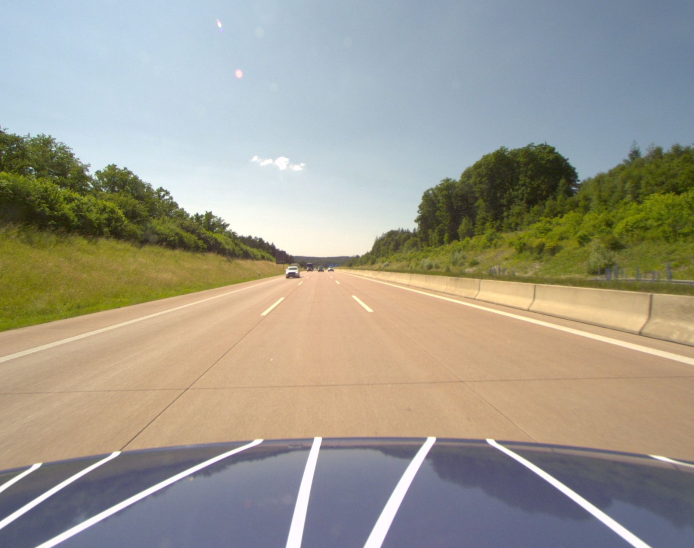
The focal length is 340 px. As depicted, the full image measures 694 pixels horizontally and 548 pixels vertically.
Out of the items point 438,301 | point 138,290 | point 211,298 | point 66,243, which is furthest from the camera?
point 66,243

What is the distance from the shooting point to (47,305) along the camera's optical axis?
13208mm

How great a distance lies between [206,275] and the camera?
35954 mm

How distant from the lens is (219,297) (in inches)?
729

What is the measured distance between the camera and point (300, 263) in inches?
2160

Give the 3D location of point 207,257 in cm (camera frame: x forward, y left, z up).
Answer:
(5024, 2191, 251)

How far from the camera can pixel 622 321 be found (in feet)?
24.8

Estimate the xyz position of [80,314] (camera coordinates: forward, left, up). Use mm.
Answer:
(12392, 10592, -1601)

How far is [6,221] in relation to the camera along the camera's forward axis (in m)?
19.8

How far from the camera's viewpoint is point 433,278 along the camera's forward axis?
775 inches

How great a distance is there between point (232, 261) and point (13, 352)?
192 ft

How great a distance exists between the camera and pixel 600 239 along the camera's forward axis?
39579mm

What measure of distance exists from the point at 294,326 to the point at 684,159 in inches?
3174

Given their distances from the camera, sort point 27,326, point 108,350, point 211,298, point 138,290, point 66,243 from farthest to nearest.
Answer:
point 66,243 → point 138,290 → point 211,298 → point 27,326 → point 108,350

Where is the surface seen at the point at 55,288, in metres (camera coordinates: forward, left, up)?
(14.74, 13.91, -0.71)

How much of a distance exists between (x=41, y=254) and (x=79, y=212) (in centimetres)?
1001

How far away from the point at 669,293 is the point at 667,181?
72996mm

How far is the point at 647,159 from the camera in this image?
70129 mm

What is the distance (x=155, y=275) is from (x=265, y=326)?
65.5 feet

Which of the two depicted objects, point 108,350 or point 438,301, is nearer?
point 108,350

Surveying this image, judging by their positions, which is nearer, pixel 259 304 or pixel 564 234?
pixel 259 304

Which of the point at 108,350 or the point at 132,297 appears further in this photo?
the point at 132,297

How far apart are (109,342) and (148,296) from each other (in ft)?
47.9
